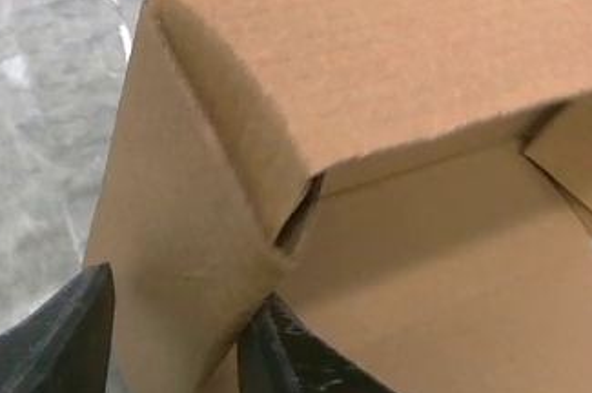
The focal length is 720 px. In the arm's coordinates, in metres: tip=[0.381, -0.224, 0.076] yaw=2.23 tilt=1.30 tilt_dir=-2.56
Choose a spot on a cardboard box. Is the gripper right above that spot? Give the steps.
Cardboard box: pixel (441, 124)
Where the gripper would land: (173, 287)
Error right in the image ≈ 0.029 m
Error up in the image ≈ 0.013 m
Image right, in the arm's axes = (cos(yaw), sin(yaw)) = (cos(2.23), sin(2.23)) = (-0.612, 0.790)
Image up, in the arm's axes = (-sin(yaw), cos(yaw)) = (-0.790, -0.612)
Move = error right * image right + error up * image up = 0.029 * (-0.612, 0.790) + 0.013 * (-0.790, -0.612) = (-0.028, 0.015) m
Goal = tip + move = (0.381, -0.224) + (-0.028, 0.015) = (0.353, -0.209) m
Distance to move = sqrt((-0.028)^2 + 0.015^2) = 0.032 m
Lined up (within 0.02 m)? 0.032 >= 0.02, so no
